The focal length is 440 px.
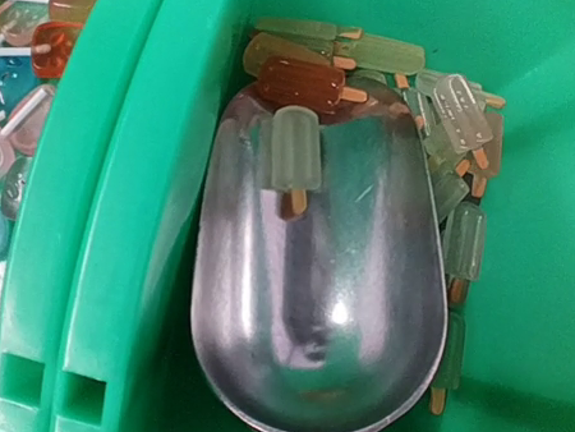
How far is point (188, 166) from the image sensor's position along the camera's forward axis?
7.6 cm

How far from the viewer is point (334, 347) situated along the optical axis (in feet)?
0.339

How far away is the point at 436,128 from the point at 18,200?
0.133 m

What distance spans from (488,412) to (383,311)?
0.055 meters

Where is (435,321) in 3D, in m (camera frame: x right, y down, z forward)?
(0.035, 0.025, 0.099)

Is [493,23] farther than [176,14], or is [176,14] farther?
[493,23]

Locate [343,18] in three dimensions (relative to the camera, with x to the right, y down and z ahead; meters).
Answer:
(0.017, -0.062, 0.126)

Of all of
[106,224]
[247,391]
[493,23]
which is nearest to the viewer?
[106,224]

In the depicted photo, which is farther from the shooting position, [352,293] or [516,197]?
[516,197]

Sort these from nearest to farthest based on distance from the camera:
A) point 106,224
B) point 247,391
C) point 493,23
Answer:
point 106,224 → point 247,391 → point 493,23

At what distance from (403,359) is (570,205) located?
66mm

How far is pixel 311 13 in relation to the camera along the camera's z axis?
0.126 metres

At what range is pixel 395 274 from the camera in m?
0.107

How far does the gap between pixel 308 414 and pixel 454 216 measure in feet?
0.268

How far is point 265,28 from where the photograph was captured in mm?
126

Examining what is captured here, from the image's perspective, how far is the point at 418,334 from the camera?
0.099m

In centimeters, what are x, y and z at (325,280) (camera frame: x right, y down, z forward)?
(0.9, 1.6, 10.9)

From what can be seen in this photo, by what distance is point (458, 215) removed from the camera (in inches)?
5.35

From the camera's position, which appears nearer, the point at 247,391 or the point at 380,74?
the point at 247,391

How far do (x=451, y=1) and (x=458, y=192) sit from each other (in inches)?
2.39

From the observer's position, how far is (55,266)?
0.057m

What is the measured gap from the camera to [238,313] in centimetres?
10.3

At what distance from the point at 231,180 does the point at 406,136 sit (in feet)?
0.169
